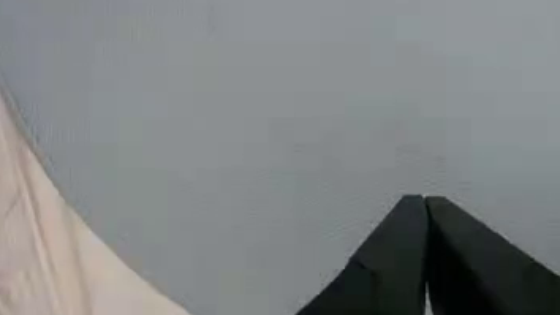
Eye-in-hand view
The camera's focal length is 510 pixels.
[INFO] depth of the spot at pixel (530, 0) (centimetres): 16.0
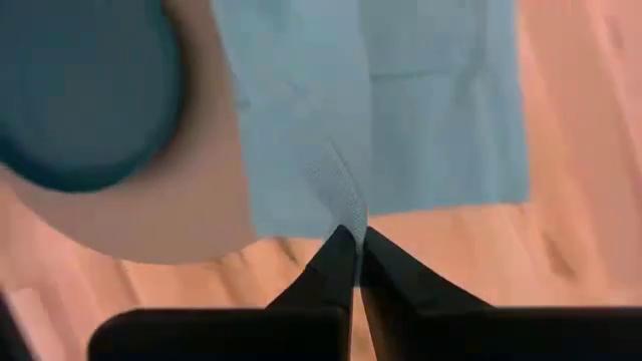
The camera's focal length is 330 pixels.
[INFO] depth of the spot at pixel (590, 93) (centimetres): 24.1
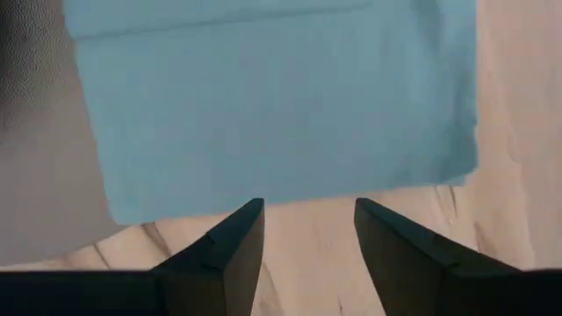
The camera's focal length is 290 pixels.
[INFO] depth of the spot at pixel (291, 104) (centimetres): 17.3
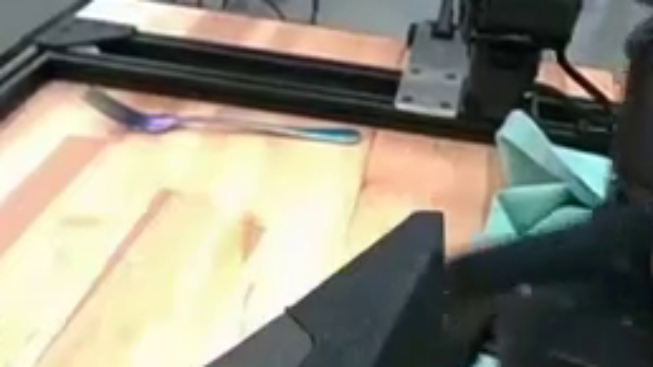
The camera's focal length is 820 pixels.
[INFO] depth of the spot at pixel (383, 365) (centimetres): 6.9
